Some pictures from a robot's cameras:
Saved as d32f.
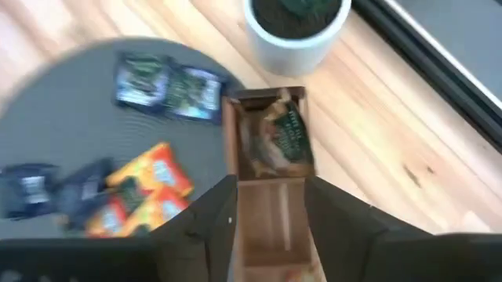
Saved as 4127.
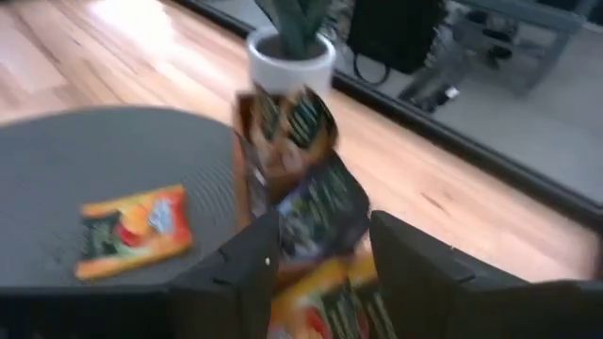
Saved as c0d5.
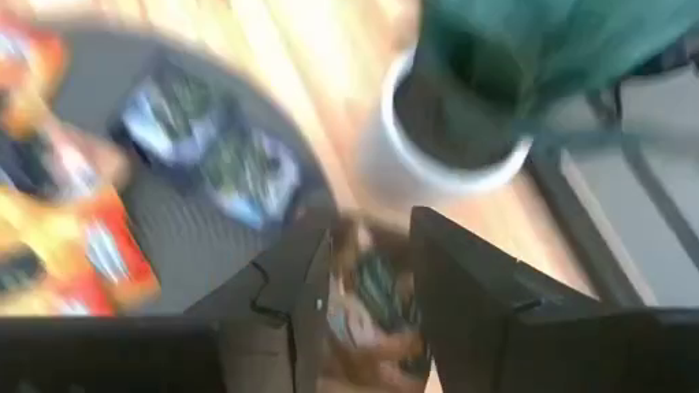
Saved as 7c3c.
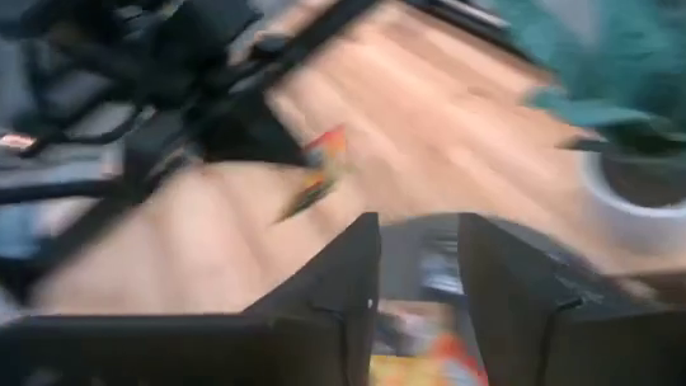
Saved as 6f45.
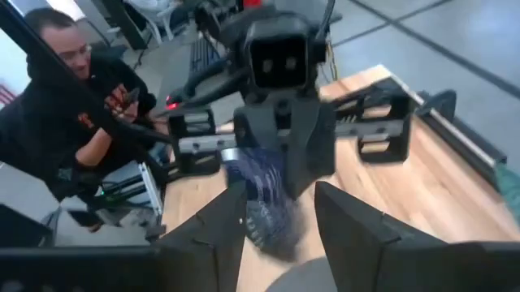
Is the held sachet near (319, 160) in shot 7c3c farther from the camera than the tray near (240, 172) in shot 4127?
Yes.
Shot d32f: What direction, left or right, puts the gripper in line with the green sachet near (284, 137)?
Right.
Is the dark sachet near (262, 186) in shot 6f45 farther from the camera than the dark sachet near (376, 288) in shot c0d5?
No.
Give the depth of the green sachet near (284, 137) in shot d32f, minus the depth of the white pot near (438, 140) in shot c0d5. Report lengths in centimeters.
-4.7 cm.
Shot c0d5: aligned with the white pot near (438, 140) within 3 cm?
No.
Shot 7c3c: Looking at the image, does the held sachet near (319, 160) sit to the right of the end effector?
No.
